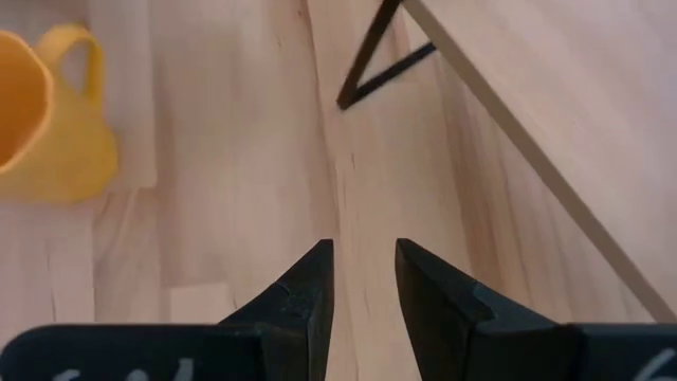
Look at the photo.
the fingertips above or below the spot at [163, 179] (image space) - Below.
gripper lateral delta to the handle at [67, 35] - 17 centimeters left.
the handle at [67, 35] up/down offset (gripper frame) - 7 centimeters up.
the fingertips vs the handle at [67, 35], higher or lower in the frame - Lower.
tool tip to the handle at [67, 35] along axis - 12 centimeters.
